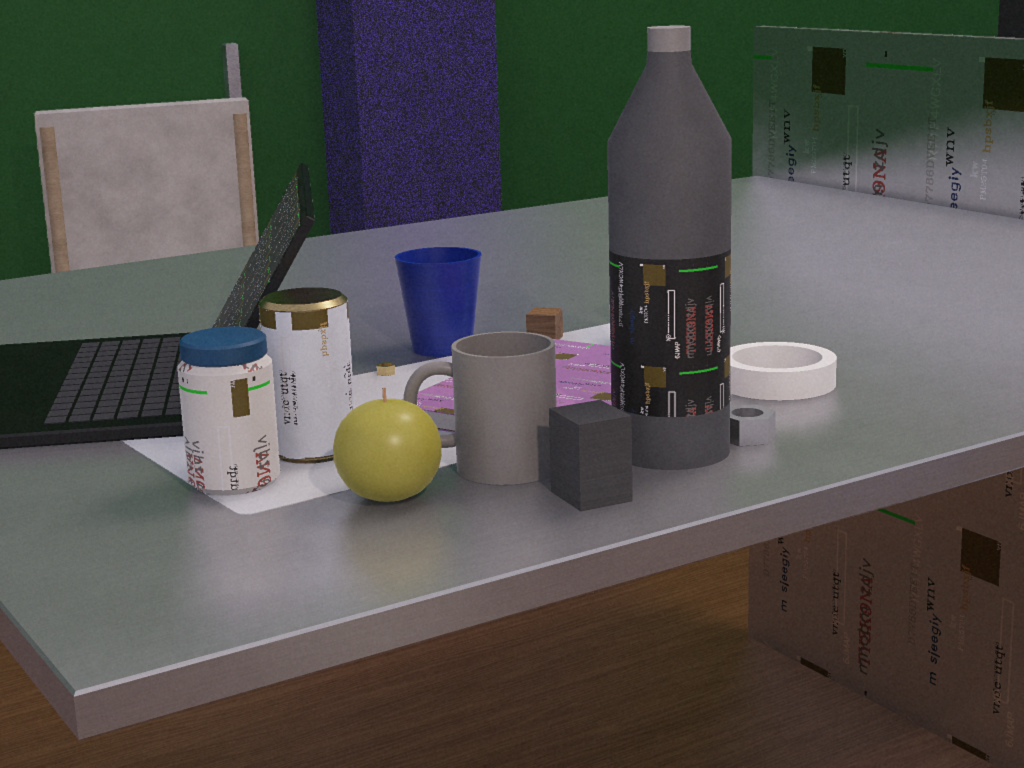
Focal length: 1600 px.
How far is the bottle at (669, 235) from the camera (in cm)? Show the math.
True size: about 31.3 cm
Edges: (669, 26), (669, 469)
Size in pixels = 469 - 26 = 443 px
Depth = focal length * true size / size in pixels = 1600 * 31.3 / 443 = 113.0 cm
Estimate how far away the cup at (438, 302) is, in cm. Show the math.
True size: about 6.7 cm
Edges: (403, 302), (476, 302)
Size in pixels = 476 - 403 = 73 px
Depth = focal length * true size / size in pixels = 1600 * 6.7 / 73 = 146.8 cm
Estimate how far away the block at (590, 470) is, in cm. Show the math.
True size: about 7.5 cm
Edges: (590, 401), (591, 508)
Size in pixels = sqrt((591 - 590)^2 + (508 - 401)^2) = 107 px
Depth = focal length * true size / size in pixels = 1600 * 7.5 / 107 = 112.1 cm
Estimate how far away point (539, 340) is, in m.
1.168
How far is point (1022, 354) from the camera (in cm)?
142.9
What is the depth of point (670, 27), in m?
1.109
